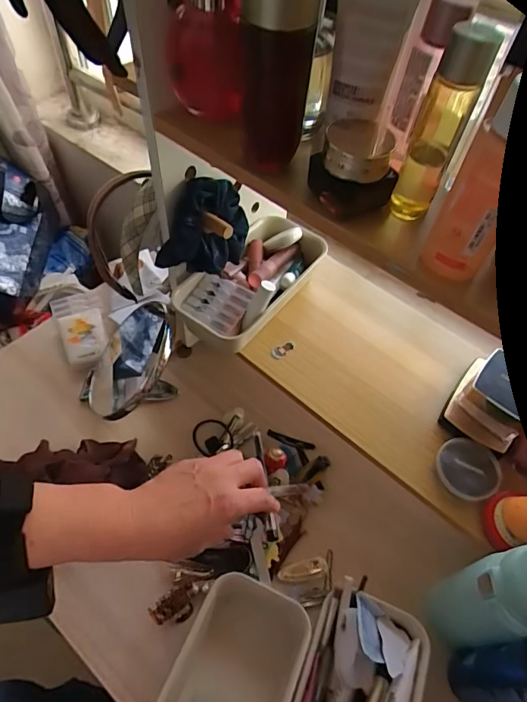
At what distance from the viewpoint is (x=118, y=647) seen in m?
0.428

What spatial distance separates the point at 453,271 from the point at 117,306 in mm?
467

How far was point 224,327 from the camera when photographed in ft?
1.593

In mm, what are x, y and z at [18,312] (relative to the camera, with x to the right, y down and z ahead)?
(-432, -67, 780)

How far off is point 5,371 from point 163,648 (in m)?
0.380

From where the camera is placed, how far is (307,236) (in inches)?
22.17

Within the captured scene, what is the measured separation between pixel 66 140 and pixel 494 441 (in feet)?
3.153

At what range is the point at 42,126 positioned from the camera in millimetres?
897

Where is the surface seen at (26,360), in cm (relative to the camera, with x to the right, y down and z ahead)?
(-30.9, 1.2, 57.7)

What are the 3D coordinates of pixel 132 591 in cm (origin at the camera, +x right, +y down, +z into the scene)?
(-13.3, 24.5, 45.0)

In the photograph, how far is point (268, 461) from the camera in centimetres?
52.4

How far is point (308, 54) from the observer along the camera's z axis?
0.261 metres

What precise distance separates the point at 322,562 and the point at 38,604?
27.6 cm

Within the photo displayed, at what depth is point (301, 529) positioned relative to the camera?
0.495 meters

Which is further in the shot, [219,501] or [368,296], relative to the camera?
[368,296]

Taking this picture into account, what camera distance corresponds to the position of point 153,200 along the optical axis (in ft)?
1.503

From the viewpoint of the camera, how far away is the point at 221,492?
1.210 ft

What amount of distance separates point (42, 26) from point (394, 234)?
926 millimetres

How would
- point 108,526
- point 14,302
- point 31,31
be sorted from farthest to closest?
point 31,31, point 14,302, point 108,526

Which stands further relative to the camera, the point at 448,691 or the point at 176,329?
the point at 176,329

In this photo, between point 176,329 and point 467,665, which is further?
point 176,329

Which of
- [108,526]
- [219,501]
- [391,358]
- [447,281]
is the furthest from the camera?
[391,358]

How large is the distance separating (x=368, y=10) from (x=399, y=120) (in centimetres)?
7.3
